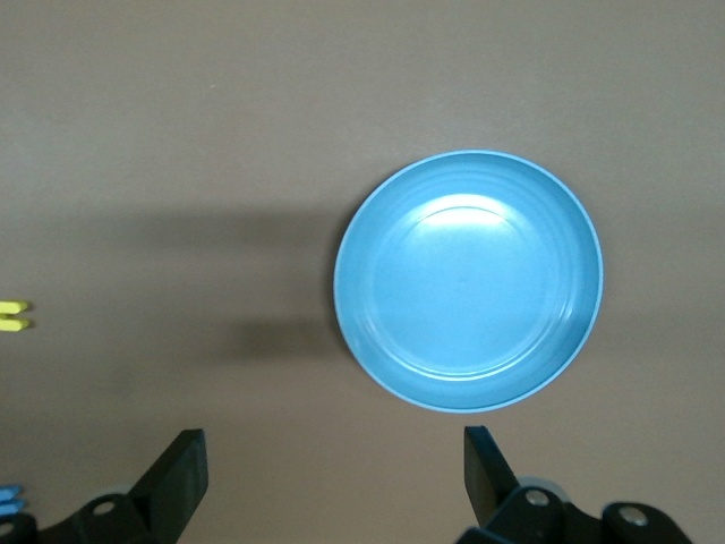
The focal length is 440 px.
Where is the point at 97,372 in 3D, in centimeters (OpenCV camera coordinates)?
(-21.8, 8.1, 35.6)

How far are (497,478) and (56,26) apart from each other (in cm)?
39.4

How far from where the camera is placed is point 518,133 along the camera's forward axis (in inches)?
12.88

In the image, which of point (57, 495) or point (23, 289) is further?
point (57, 495)

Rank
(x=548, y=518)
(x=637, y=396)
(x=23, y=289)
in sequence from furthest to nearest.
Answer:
1. (x=637, y=396)
2. (x=23, y=289)
3. (x=548, y=518)

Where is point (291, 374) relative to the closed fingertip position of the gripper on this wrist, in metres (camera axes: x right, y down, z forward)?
(-0.049, 0.023, 0.194)

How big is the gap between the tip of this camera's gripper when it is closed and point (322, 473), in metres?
0.240

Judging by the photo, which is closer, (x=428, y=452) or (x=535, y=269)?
(x=535, y=269)

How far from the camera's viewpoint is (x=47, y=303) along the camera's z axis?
345mm

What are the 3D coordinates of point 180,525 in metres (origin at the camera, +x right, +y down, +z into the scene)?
(-0.054, 0.074, 0.128)

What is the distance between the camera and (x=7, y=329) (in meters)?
0.342

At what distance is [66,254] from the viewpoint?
0.338m

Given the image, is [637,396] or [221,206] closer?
[221,206]

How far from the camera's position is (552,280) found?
1.116ft

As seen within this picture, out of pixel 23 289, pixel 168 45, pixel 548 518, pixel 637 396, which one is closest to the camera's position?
pixel 548 518

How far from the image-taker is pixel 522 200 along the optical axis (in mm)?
328

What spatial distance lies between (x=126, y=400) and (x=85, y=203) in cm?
16.2

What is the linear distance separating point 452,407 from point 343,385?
89 millimetres

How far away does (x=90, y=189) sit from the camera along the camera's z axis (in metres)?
0.330

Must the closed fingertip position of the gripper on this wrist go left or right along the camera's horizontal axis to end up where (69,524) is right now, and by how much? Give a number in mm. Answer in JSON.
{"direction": "left", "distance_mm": 57}

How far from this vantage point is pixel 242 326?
35.1 centimetres

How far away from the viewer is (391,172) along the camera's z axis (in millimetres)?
331

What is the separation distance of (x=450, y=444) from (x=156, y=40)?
388mm

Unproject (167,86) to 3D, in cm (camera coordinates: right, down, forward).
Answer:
(-14.4, -13.7, 31.7)

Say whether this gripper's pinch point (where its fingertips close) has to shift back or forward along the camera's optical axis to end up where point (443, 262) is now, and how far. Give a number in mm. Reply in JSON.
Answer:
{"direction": "forward", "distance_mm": 176}

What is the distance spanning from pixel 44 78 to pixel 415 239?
29.5cm

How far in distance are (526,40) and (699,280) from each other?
23.4cm
